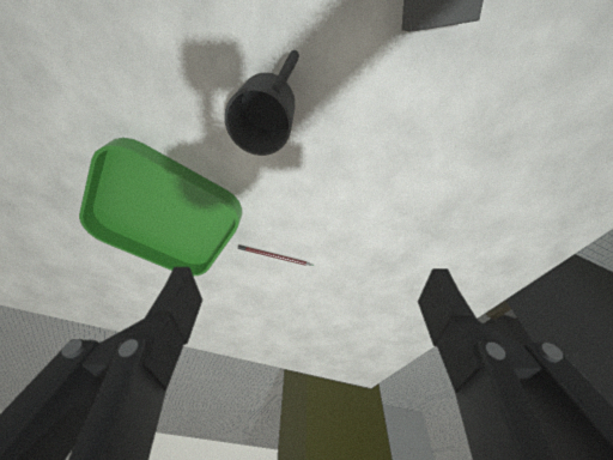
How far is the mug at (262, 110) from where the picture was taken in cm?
About 33.6 cm
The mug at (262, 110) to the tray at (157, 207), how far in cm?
About 23.5 cm
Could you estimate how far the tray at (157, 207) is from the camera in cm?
About 43.2 cm
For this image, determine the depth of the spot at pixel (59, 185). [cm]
About 41.2 cm
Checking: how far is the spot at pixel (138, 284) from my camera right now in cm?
About 55.7 cm
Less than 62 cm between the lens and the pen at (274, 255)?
Yes
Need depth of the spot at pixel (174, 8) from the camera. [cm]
About 27.9 cm
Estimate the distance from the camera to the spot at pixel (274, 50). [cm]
About 30.0 cm
